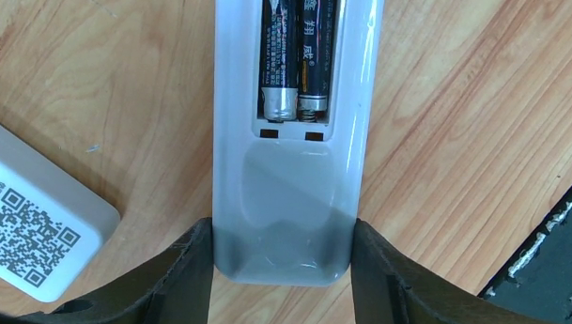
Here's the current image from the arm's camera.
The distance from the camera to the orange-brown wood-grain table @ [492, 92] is 14.5 centimeters.
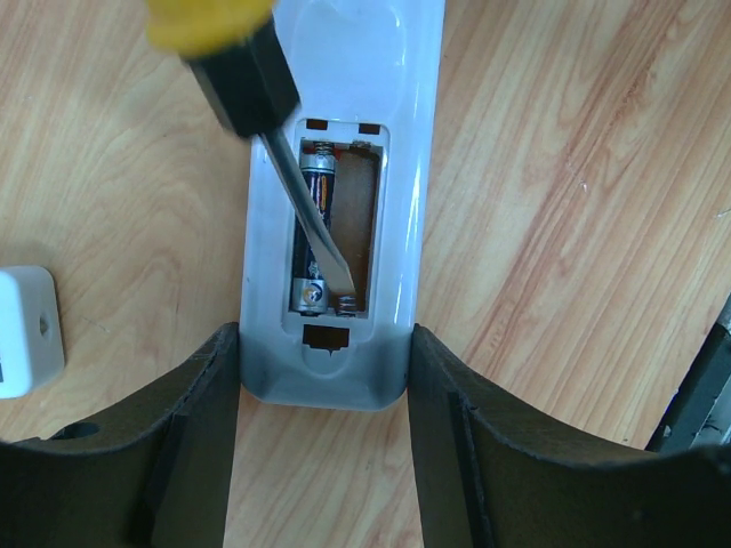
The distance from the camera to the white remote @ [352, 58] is 12.6 centimeters.
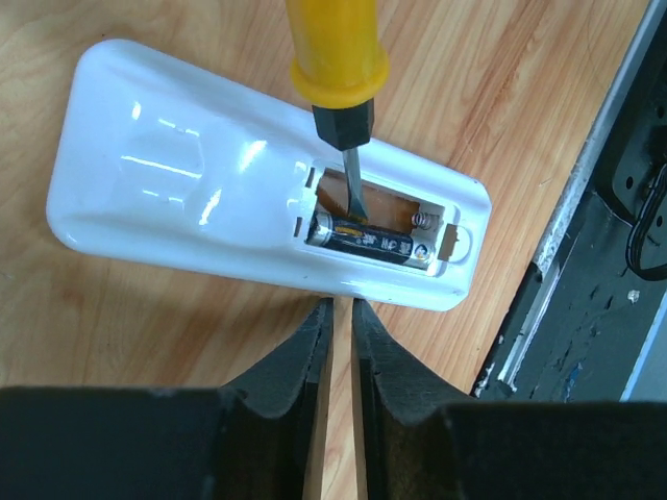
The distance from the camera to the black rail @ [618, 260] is 23.3 centimeters.
